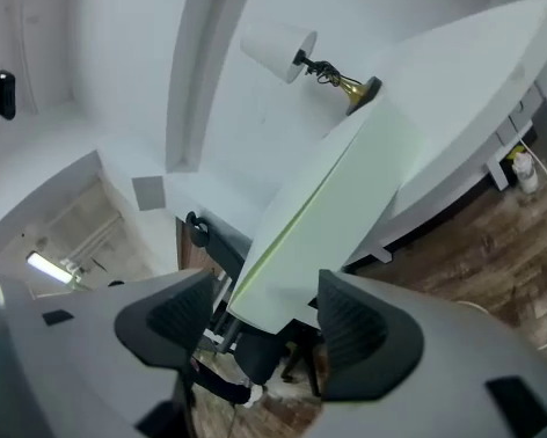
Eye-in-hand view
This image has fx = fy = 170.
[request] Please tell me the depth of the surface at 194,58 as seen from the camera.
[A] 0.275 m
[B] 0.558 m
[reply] B
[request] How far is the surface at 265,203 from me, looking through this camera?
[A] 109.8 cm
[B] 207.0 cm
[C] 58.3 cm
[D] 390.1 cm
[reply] A
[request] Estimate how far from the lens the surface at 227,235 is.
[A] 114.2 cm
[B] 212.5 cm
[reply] A
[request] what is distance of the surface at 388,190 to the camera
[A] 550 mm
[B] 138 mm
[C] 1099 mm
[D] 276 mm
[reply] B
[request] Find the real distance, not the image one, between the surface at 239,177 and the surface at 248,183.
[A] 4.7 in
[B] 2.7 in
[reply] B
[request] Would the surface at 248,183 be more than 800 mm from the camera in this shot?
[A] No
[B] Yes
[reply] B
